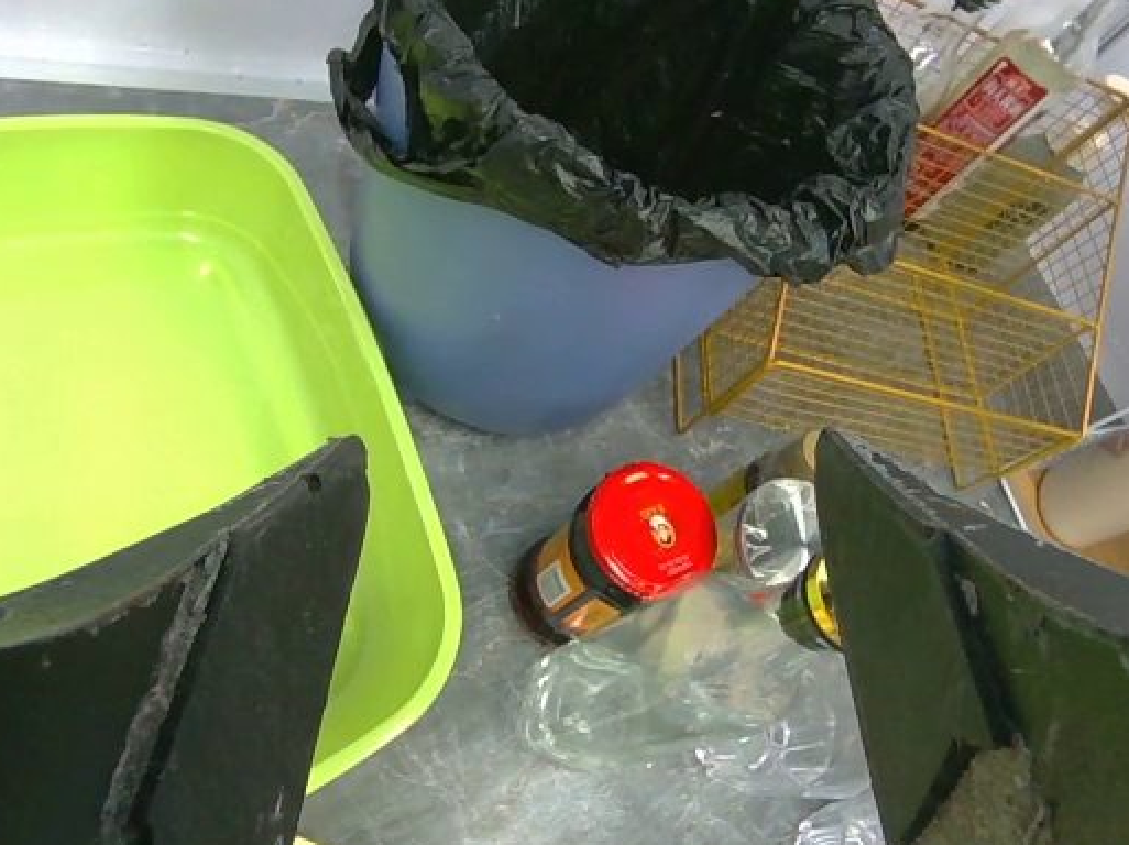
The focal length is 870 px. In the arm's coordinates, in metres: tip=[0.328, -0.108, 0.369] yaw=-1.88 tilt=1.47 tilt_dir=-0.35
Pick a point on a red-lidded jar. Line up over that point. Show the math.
Red-lidded jar: pixel (639, 538)
Spot straight below the gripper: (356, 736)
Offset right in the picture: about 0.109 m
Offset up in the picture: about 0.083 m
Picture right, in the arm's axes = (cos(yaw), sin(yaw)) = (cos(-1.88), sin(-1.88)) = (-0.304, -0.953)
Picture up, in the arm's axes = (-sin(yaw), cos(yaw)) = (0.953, -0.304)
Move = offset right * picture right + offset up * picture up = 0.109 * (-0.304, -0.953) + 0.083 * (0.953, -0.304) = (0.046, -0.129) m
Goal = tip + move = (0.328, -0.108) + (0.046, -0.129) = (0.374, -0.237) m
Distance to move = sqrt(0.046^2 + (-0.129)^2) = 0.137 m
Lined up before the move (within 0.02 m)? 0.137 >= 0.02, so no
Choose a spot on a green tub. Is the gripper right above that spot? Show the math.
Green tub: pixel (126, 324)
Spot straight below the gripper: (356, 736)
Offset right in the picture: about -0.153 m
Offset up in the picture: about 0.218 m
Picture right, in the arm's axes = (cos(yaw), sin(yaw)) = (cos(-1.88), sin(-1.88)) = (-0.304, -0.953)
Picture up, in the arm's axes = (-sin(yaw), cos(yaw)) = (0.953, -0.304)
Move = offset right * picture right + offset up * picture up = -0.153 * (-0.304, -0.953) + 0.218 * (0.953, -0.304) = (0.254, 0.080) m
Goal = tip + move = (0.328, -0.108) + (0.254, 0.080) = (0.582, -0.028) m
Distance to move = sqrt(0.254^2 + 0.080^2) = 0.266 m
Lined up (within 0.02 m)? 0.266 >= 0.02, so no
